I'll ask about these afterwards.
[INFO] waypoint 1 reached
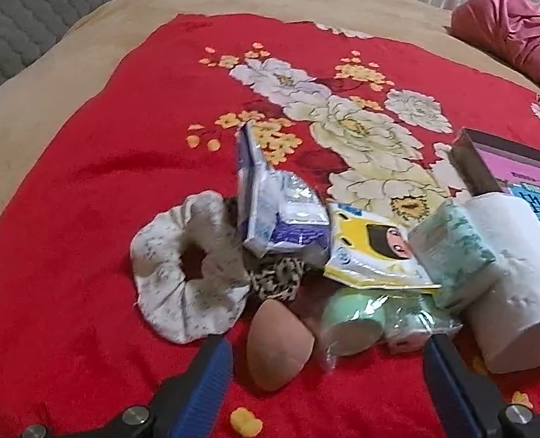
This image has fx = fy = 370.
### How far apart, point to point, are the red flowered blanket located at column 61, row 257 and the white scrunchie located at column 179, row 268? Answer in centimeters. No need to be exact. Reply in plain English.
The estimated distance from the white scrunchie located at column 179, row 268 to the red flowered blanket located at column 61, row 257 is 9 centimetres.

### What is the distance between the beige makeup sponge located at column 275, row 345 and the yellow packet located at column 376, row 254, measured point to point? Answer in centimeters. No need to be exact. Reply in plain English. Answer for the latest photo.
The actual distance between the beige makeup sponge located at column 275, row 345 and the yellow packet located at column 376, row 254 is close to 10 centimetres.

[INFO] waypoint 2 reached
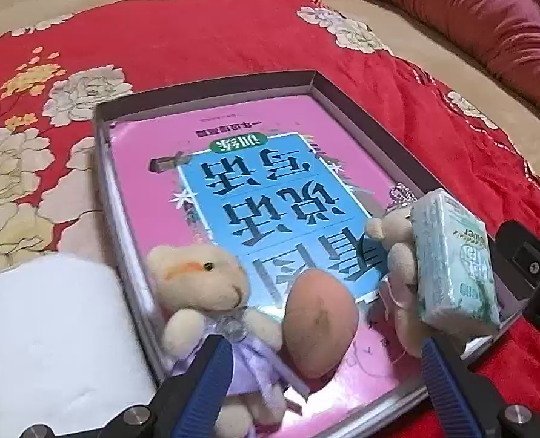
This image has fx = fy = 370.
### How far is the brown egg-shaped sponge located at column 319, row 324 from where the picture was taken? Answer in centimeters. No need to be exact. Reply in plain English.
Measured from the camera, the brown egg-shaped sponge located at column 319, row 324 is 17 centimetres away.

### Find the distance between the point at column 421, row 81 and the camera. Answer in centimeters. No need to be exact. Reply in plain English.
In camera coordinates, the point at column 421, row 81 has a depth of 44 centimetres.

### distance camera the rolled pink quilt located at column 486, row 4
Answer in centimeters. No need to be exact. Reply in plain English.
The camera depth at the rolled pink quilt located at column 486, row 4 is 50 centimetres.

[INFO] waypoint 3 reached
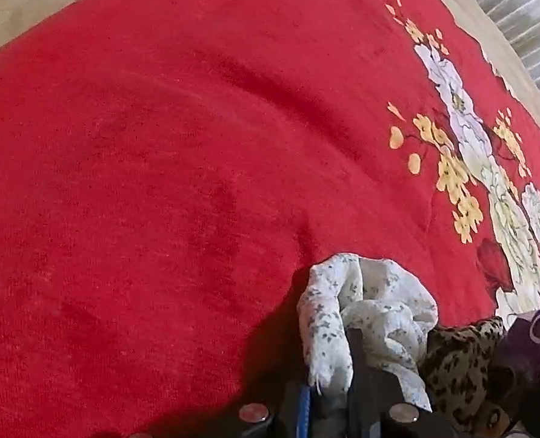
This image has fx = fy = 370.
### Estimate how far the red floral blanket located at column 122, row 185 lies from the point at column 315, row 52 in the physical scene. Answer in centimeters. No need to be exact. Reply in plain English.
From the point at column 315, row 52 to the red floral blanket located at column 122, row 185 it is 14 centimetres.

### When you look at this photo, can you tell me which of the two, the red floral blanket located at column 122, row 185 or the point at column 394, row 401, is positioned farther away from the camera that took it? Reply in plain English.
Looking at the red floral blanket located at column 122, row 185 and the point at column 394, row 401, the one further back is the red floral blanket located at column 122, row 185.

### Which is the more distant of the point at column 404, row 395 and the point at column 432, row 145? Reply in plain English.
In terms of distance to the camera, between the point at column 404, row 395 and the point at column 432, row 145 the larger belongs to the point at column 432, row 145.

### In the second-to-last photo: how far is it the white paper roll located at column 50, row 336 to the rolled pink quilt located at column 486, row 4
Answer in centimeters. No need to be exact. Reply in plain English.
The rolled pink quilt located at column 486, row 4 lies at a distance from the white paper roll located at column 50, row 336 of about 74 centimetres.

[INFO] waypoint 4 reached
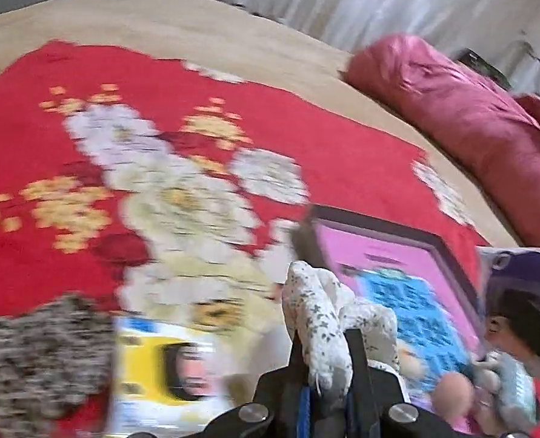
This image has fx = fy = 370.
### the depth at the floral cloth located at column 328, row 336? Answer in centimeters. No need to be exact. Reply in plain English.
In camera coordinates, the floral cloth located at column 328, row 336 has a depth of 9 centimetres.

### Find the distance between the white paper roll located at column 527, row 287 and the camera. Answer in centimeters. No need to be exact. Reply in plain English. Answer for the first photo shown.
Looking through the camera, the white paper roll located at column 527, row 287 is about 19 centimetres away.

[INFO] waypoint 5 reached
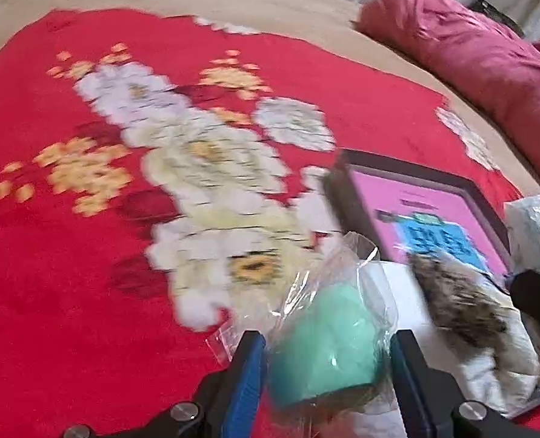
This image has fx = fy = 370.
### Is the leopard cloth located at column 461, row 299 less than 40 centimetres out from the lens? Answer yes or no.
yes

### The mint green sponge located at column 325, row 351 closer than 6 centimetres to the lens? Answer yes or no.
no

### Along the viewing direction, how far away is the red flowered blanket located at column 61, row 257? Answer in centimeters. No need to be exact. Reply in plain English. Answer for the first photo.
The distance between the lens and the red flowered blanket located at column 61, row 257 is 24 centimetres.

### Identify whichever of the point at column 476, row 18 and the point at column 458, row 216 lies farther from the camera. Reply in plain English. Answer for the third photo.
Given the point at column 476, row 18 and the point at column 458, row 216, the farther one from the lens is the point at column 476, row 18.

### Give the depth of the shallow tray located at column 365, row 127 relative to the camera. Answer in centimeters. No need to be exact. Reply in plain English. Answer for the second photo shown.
The distance between the lens and the shallow tray located at column 365, row 127 is 32 centimetres.

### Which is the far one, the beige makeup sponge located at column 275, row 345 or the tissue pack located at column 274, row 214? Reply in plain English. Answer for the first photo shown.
Of the beige makeup sponge located at column 275, row 345 and the tissue pack located at column 274, row 214, the camera is farther from the tissue pack.

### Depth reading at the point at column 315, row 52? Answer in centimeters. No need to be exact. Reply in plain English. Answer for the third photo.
The photo places the point at column 315, row 52 at a depth of 19 centimetres.

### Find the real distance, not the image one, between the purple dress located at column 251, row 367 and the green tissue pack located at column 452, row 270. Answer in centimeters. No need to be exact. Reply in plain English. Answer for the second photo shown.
The actual distance between the purple dress located at column 251, row 367 and the green tissue pack located at column 452, row 270 is close to 11 centimetres.

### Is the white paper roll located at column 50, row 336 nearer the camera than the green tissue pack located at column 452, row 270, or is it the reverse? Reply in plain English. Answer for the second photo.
Comparing the white paper roll located at column 50, row 336 and the green tissue pack located at column 452, row 270, the smaller distance from the camera belongs to the white paper roll.

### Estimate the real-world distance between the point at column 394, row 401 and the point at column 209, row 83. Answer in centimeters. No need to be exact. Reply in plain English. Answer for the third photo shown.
Measured in 3D, the distance from the point at column 394, row 401 to the point at column 209, row 83 is 13 centimetres.

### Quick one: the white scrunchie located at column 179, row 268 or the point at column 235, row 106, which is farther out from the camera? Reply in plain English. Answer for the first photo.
In terms of distance to the camera, between the point at column 235, row 106 and the white scrunchie located at column 179, row 268 the larger belongs to the point at column 235, row 106.

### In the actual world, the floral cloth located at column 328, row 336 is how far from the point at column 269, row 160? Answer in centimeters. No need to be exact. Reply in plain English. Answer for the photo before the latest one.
distance from the floral cloth located at column 328, row 336 to the point at column 269, row 160 is roughly 45 centimetres

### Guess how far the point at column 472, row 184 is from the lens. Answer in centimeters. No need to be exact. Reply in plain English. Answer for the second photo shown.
Judging by eye, the point at column 472, row 184 is 30 centimetres from the camera.

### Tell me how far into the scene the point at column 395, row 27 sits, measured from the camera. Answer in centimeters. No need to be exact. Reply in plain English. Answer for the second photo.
The camera sees the point at column 395, row 27 at a depth of 64 centimetres.

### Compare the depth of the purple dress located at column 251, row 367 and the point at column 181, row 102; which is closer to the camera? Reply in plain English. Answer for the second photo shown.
Comparing how far the purple dress located at column 251, row 367 and the point at column 181, row 102 are from the camera, the nearer is the purple dress located at column 251, row 367.

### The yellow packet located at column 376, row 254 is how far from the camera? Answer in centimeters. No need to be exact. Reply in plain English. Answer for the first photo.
The photo places the yellow packet located at column 376, row 254 at a depth of 24 centimetres.

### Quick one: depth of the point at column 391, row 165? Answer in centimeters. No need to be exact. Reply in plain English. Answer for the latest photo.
In camera coordinates, the point at column 391, row 165 has a depth of 41 centimetres.

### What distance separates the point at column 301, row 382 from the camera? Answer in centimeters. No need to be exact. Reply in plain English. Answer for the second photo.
The photo places the point at column 301, row 382 at a depth of 16 centimetres.

